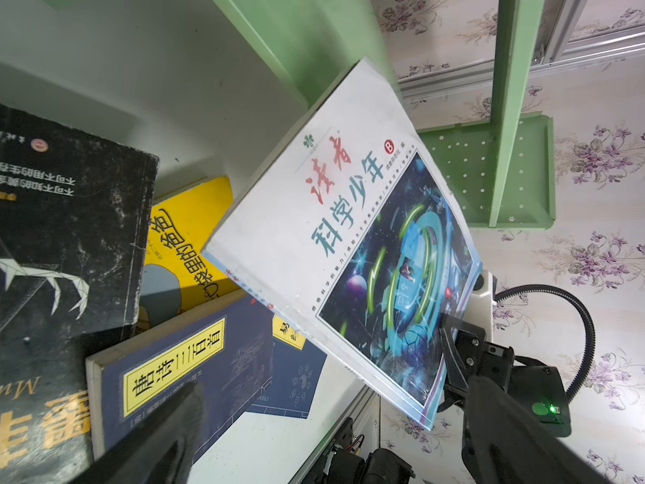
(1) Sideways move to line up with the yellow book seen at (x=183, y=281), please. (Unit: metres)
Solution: left by 0.140
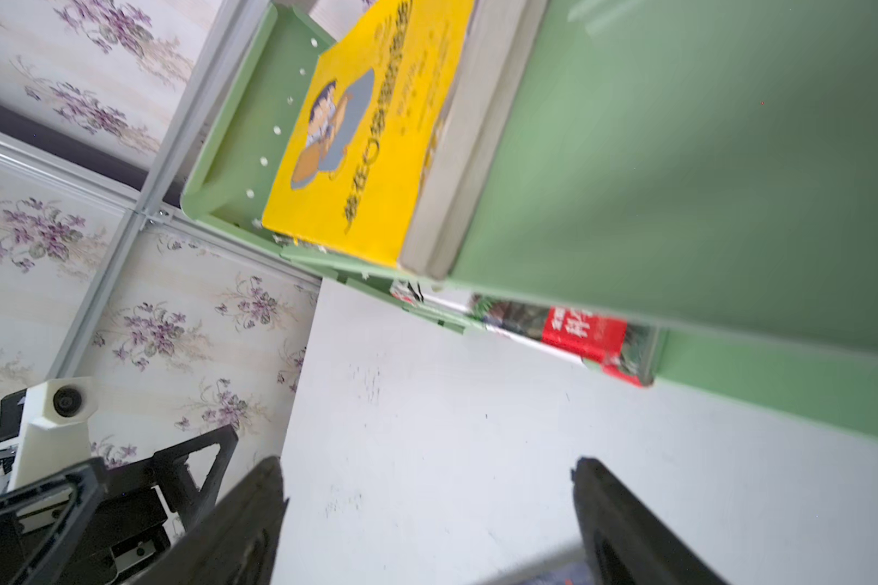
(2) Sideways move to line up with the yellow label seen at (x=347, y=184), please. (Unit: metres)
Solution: left by 0.040
